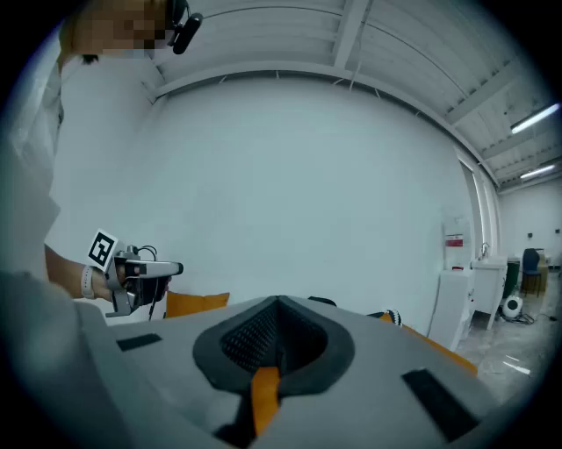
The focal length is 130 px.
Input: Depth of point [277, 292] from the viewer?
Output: Point [277, 292] has a depth from the camera of 66.6 cm.
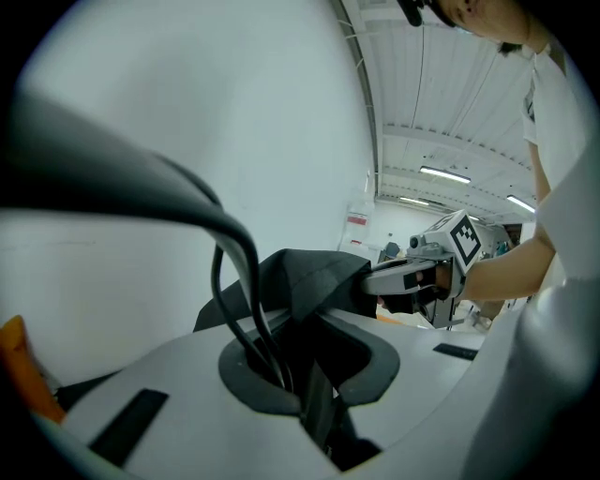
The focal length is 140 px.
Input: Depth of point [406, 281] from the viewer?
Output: Point [406, 281] has a depth from the camera of 13.8 cm.
